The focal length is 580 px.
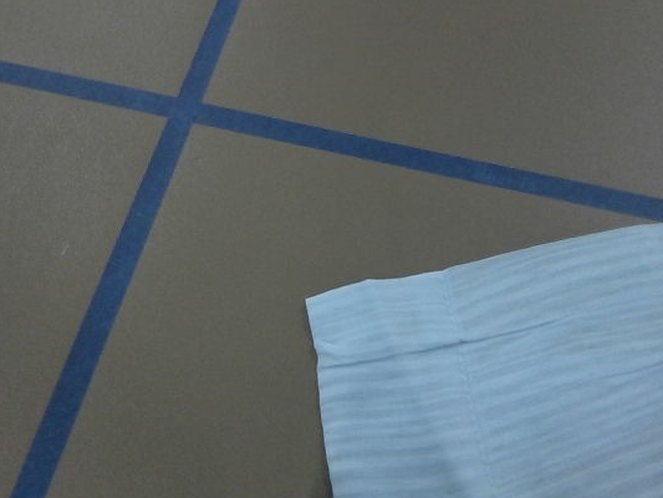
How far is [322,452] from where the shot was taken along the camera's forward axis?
0.180m

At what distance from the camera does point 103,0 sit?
248 mm

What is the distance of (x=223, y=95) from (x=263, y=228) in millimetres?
62

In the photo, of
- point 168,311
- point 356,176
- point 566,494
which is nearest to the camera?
point 566,494

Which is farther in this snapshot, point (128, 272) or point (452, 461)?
point (128, 272)

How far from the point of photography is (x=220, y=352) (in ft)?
0.624

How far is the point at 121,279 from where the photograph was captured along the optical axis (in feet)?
0.653

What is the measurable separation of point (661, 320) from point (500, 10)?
0.145 m

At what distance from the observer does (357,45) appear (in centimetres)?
24.2

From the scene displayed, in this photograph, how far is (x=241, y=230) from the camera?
207 mm

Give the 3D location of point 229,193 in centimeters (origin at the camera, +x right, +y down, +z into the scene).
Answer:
(-3.8, -2.0, 21.3)

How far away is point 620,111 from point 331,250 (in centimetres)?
13.2

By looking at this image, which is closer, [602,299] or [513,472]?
[513,472]

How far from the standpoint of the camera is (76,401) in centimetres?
18.3

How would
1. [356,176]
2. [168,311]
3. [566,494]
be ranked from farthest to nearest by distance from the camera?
[356,176]
[168,311]
[566,494]

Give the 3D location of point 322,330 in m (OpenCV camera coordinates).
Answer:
(-0.003, 0.027, 0.193)

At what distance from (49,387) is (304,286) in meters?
0.087

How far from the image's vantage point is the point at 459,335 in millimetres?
193

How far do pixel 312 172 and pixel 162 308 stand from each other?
2.88 inches

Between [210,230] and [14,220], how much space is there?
0.230 ft

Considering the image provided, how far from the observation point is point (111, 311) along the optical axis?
0.195 metres

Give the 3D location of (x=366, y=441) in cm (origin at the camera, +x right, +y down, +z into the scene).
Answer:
(1.1, 5.9, 17.9)

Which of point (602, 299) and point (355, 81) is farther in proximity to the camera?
point (355, 81)
